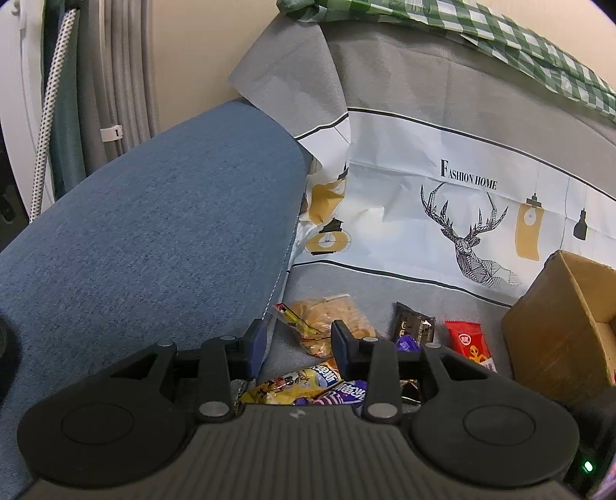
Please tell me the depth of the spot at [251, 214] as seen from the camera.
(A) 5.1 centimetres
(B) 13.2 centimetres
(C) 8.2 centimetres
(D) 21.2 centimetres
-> D
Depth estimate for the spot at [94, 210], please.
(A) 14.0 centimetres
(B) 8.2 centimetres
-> A
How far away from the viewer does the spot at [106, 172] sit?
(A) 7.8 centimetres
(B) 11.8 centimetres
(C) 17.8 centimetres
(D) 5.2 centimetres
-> C
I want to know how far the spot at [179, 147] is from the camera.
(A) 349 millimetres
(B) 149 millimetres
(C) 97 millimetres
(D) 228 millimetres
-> D
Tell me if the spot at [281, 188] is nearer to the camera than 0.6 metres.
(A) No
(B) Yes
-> B
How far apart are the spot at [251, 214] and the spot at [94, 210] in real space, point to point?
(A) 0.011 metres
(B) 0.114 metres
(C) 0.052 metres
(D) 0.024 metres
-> B
